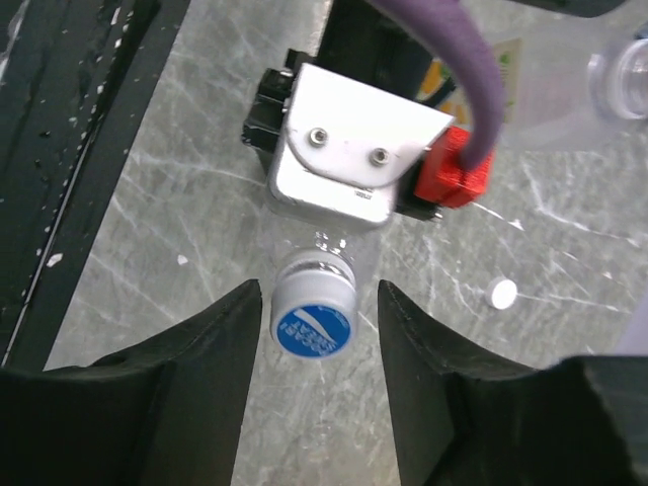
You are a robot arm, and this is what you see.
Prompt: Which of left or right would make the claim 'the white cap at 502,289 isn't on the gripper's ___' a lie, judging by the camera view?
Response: right

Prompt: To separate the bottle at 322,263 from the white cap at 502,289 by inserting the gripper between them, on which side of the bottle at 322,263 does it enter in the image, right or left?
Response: right

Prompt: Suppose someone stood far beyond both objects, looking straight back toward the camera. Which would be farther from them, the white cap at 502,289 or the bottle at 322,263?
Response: the bottle

